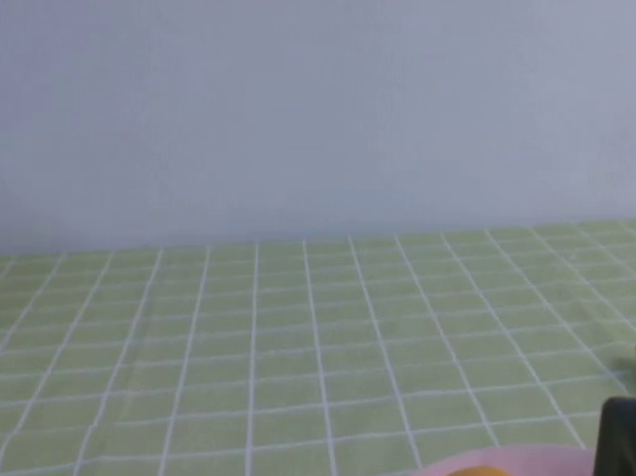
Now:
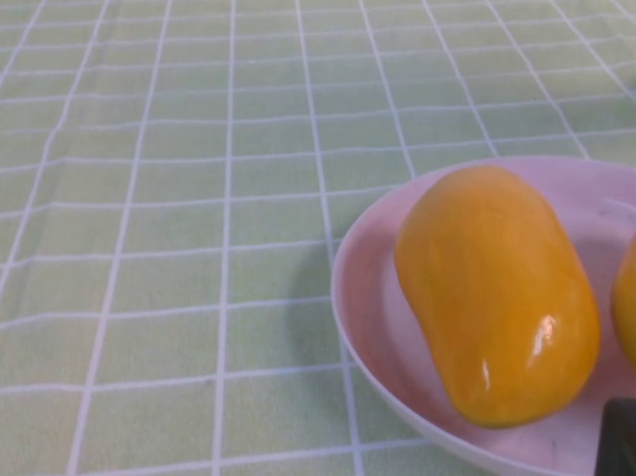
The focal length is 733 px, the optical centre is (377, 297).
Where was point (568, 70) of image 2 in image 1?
[553, 352]
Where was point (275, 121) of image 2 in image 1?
[292, 410]
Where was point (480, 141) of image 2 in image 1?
[478, 424]
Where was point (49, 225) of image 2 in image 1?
out of view
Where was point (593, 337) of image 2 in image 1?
out of view
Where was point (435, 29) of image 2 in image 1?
[432, 317]
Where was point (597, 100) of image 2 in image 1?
[582, 381]
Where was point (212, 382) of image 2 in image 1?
out of view
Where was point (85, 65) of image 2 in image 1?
[122, 362]
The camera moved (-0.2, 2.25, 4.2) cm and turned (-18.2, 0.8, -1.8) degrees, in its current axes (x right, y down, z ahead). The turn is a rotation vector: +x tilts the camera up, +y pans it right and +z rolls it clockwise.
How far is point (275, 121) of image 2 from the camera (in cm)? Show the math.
In image 1: (292, 410)
Lens distortion: small
Without the rotation = (292, 410) rotated by (18.2, -0.8, 1.8) degrees = (281, 172)
Disparity in y = 172 - 121 = 51 px
Pixels from centre = 172 - 297 = -125 px
Depth = (focal length * move down - pixels from centre * move ahead) / disparity = (733 * 2.25 - (-125) * 4.2) / 51 = (1649.25 - (-525)) / 51 = 2174.25 / 51 = 42.6 cm
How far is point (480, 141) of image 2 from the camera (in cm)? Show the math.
In image 1: (478, 424)
Lens distortion: small
Without the rotation = (478, 424) rotated by (18.2, -0.8, 1.8) degrees = (467, 192)
Disparity in y = 192 - 141 = 51 px
Pixels from centre = 192 - 297 = -105 px
Depth = (focal length * move down - pixels from centre * move ahead) / disparity = (733 * 2.25 - (-105) * 4.2) / 51 = (1649.25 - (-441)) / 51 = 2090.25 / 51 = 41.0 cm
